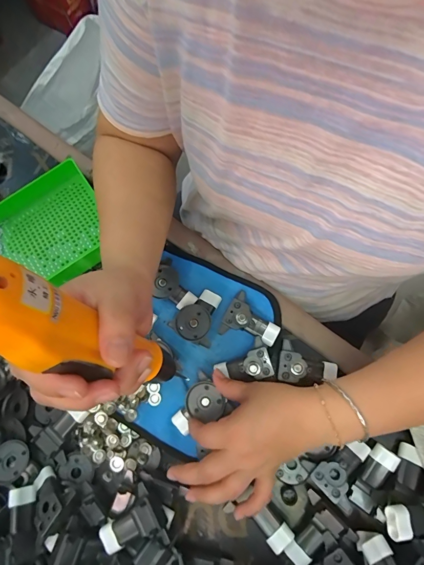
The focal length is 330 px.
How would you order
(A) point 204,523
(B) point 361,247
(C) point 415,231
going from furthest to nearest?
(A) point 204,523 > (B) point 361,247 > (C) point 415,231

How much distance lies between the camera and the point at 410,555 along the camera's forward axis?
28.9 centimetres

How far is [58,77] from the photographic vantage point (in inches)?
28.95

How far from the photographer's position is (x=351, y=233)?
0.845 feet

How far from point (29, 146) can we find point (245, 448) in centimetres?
54.1

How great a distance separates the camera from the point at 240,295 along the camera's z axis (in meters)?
0.395

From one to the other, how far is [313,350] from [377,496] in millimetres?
153

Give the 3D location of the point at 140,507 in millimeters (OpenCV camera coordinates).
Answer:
(-69, 217, 317)

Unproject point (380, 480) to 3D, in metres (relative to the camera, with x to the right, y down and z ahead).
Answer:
(0.170, 0.199, 0.331)

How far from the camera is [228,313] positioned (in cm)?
38.2

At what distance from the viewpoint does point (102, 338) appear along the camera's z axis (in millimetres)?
178

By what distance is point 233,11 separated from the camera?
19.8cm

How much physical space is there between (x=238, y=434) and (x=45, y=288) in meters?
0.214

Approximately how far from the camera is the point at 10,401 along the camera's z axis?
0.409 metres

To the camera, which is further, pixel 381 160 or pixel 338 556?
pixel 338 556

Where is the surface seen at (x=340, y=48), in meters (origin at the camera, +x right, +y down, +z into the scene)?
(0.074, -0.134, 0.189)

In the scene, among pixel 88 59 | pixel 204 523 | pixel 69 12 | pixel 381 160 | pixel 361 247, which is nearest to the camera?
pixel 381 160

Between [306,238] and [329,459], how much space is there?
23.4 centimetres

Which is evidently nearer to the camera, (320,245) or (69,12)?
(320,245)

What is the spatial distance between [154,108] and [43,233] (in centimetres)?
25.7

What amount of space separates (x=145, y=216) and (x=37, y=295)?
17.3 centimetres

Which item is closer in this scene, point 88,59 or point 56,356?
point 56,356

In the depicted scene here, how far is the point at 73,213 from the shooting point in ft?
1.507
